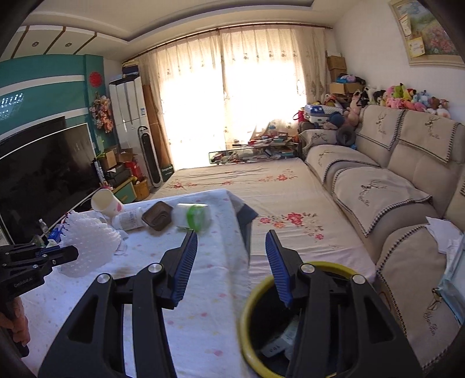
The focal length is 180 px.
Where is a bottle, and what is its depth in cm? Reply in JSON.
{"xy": [194, 217], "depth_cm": 34.5}
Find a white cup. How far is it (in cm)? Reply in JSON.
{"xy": [104, 202], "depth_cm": 37.0}
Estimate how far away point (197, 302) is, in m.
0.211
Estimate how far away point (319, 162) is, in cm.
150.3
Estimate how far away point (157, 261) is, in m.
0.291
